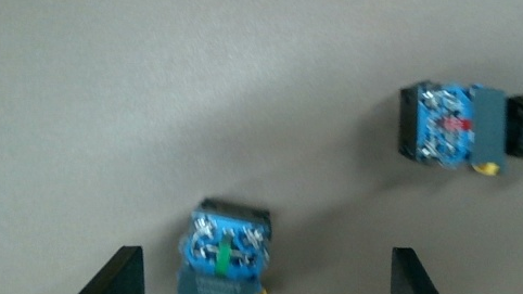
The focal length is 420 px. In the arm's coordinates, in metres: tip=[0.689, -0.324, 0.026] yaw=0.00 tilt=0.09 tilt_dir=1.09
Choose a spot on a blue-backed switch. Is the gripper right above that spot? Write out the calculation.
Blue-backed switch: pixel (222, 273)
Spot straight below the gripper: (269, 245)
Gap right in the image ≈ -0.020 m
Gap up in the image ≈ -0.011 m
Image right, in the arm's axes = (cos(yaw), sin(yaw)) = (cos(0.00), sin(0.00)) = (1.000, 0.000)
Image up, in the arm's axes = (-sin(yaw), cos(yaw)) = (0.000, 1.000)
Move = gap right × image right + gap up × image up = -0.020 × (1.000, 0.000) + (-0.011) × (0.000, 1.000) = (-0.020, -0.011) m
New position = tip + move = (0.689, -0.324) + (-0.020, -0.011) = (0.669, -0.335) m
Length of the move = √((-0.020)² + (-0.011)²) = 0.023 m
Lined up (within 0.02 m)? 0.023 ≥ 0.02, so no
